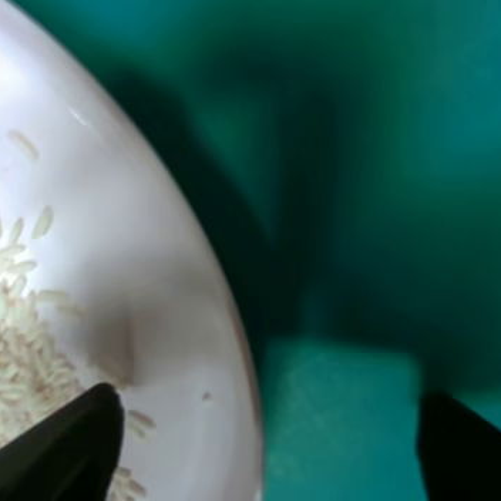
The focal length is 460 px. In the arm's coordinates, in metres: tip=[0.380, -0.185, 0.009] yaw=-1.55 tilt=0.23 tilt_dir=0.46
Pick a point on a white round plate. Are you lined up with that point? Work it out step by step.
White round plate: pixel (123, 252)
Where the gripper would land: (273, 380)
Gap right in the picture ≈ -0.029 m
Gap up in the picture ≈ 0.032 m
Picture right, in the arm's axes = (cos(yaw), sin(yaw)) = (cos(-1.55), sin(-1.55)) = (0.021, -1.000)
Picture up, in the arm's axes = (-sin(yaw), cos(yaw)) = (1.000, 0.021)
Move = gap right · picture right + gap up · picture up = -0.029 · (0.021, -1.000) + 0.032 · (1.000, 0.021) = (0.031, 0.030) m
Goal = tip + move = (0.380, -0.185) + (0.031, 0.030) = (0.411, -0.155) m
Length of the move = √(0.031² + 0.030²) = 0.043 m
Lined up (within 0.02 m)? 0.043 ≥ 0.02, so no
